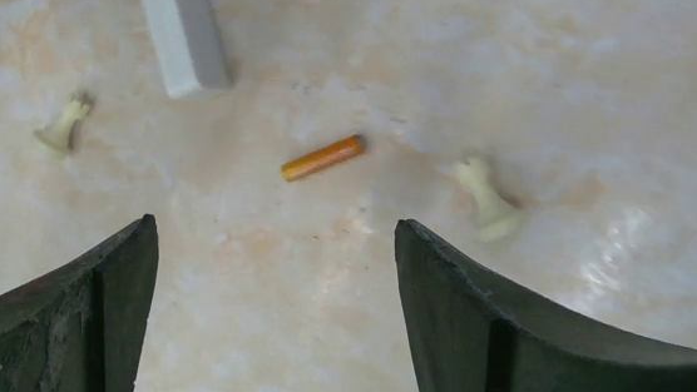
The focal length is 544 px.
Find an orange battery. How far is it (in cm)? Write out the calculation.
Position in the image: (323, 157)
Edges: (282, 174), (365, 141)
Size in pixels = √((365 - 282)² + (174 - 141)²) = 89 px
Physical size ≈ 4.6 cm
Distance = focal length × physical size / size in pixels = 544 × 4.6 / 89 = 28.1 cm
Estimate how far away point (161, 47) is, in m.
0.269
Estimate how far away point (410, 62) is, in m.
0.263
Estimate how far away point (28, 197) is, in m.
0.347
